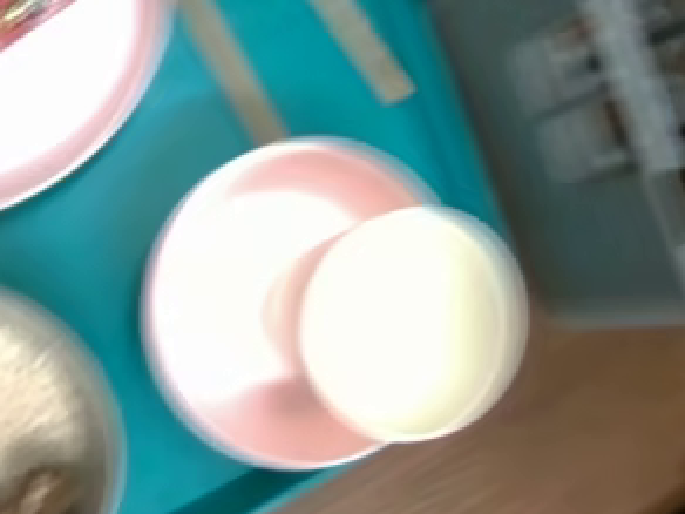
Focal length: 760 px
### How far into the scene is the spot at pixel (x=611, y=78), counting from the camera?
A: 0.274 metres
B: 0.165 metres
A

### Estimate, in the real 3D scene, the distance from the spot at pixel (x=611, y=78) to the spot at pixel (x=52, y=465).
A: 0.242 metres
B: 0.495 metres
A

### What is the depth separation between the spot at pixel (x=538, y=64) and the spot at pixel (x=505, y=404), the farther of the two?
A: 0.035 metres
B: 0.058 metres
B

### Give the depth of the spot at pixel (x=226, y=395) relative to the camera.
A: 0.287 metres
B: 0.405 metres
A

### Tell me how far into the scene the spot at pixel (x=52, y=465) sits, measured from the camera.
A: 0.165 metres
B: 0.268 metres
B

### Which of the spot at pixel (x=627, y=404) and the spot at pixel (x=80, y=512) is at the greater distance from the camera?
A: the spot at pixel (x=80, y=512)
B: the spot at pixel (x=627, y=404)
B

